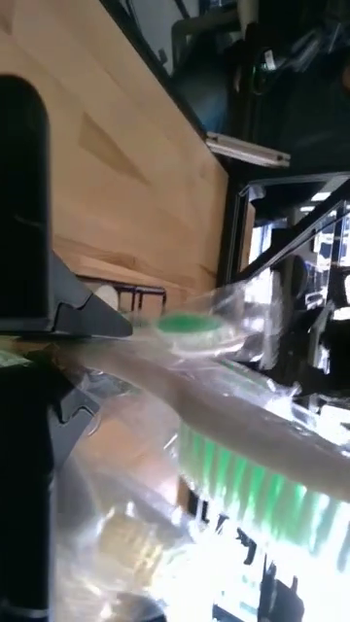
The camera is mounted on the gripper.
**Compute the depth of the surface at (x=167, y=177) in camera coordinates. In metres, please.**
0.404 m

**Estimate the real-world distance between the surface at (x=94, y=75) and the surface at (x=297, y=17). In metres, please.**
0.477 m

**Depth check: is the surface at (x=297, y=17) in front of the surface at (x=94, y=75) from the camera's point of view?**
no

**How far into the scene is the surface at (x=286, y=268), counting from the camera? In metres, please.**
0.844 m

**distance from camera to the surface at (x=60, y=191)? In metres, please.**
0.265 m

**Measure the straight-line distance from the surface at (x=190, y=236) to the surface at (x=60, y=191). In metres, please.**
0.241 m

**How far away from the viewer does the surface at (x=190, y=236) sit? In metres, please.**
0.474 m

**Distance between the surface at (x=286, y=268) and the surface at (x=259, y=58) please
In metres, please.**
0.464 m

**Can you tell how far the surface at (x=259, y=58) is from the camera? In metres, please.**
0.573 m

